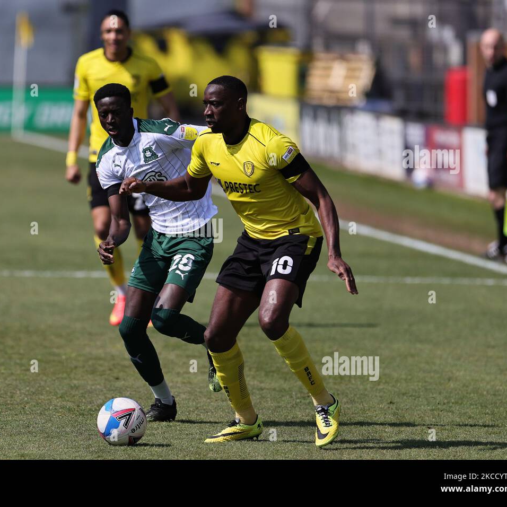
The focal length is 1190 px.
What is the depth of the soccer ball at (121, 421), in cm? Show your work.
Endpoints: (96, 421), (147, 421)
True size: about 30.3 cm
Size in the image = 147 - 96 = 51 px
Depth = focal length * true size / size in the image = 1190 * 30.3 / 51 = 707.0 cm
